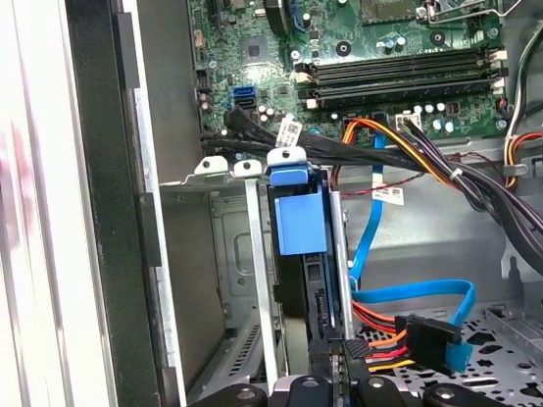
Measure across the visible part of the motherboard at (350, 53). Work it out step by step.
Actual size ≈ 24.0 cm
Endpoints: (193, 53), (503, 53)
Apparent size = 503 - 193 = 310 px
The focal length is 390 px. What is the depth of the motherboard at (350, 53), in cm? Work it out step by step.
Depth = focal length * actual size / apparent size = 390 * 24.0 / 310 = 30.2 cm
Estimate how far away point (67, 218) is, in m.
0.341
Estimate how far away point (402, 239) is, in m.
0.332
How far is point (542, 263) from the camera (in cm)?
20.7
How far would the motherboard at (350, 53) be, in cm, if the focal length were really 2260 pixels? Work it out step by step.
Depth = focal length * actual size / apparent size = 2260 * 24.0 / 310 = 175.0 cm
